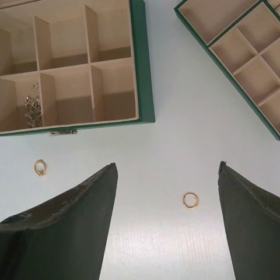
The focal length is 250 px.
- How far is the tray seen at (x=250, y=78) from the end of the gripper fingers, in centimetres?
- 22.1 centimetres
